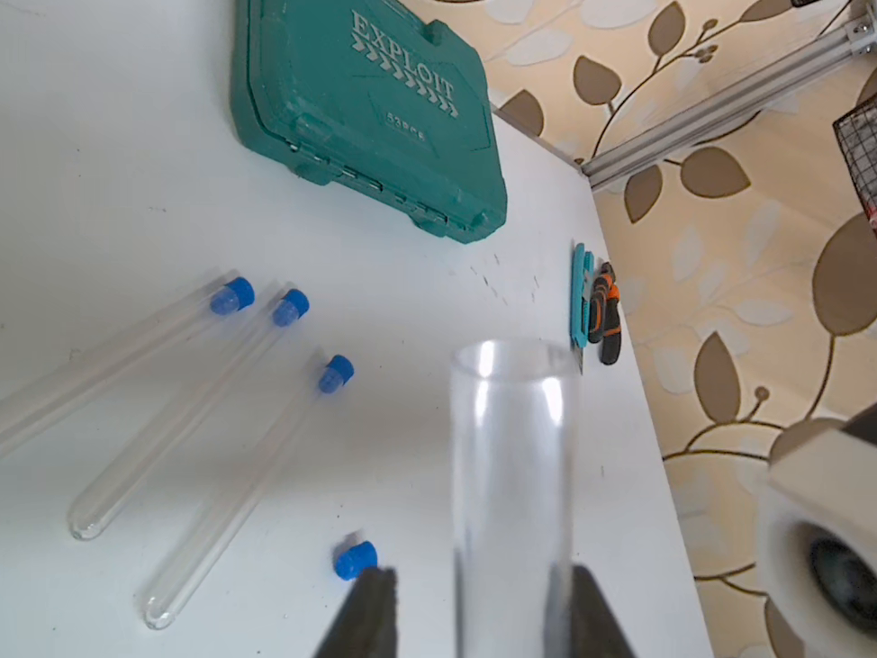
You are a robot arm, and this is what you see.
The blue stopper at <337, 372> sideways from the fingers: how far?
8.5 centimetres left, roughly.
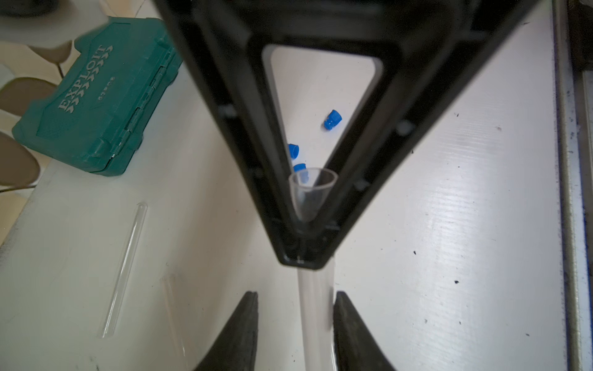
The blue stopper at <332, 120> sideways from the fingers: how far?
4.6 centimetres right, roughly.
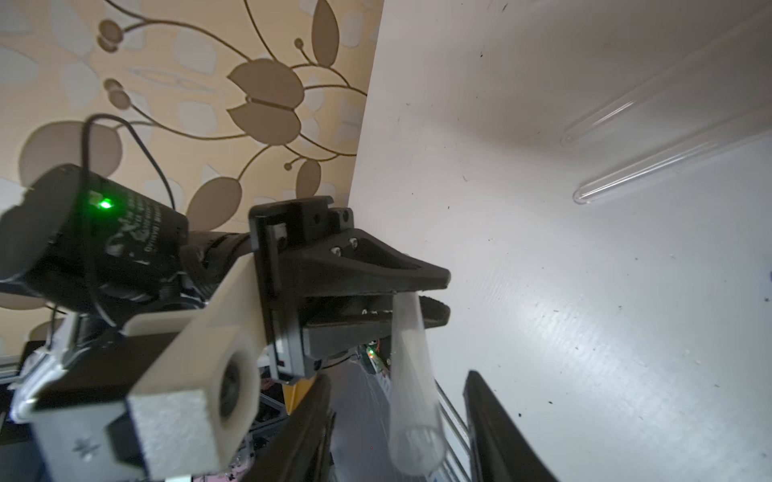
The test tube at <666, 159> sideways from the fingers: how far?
18.0 centimetres right, roughly.
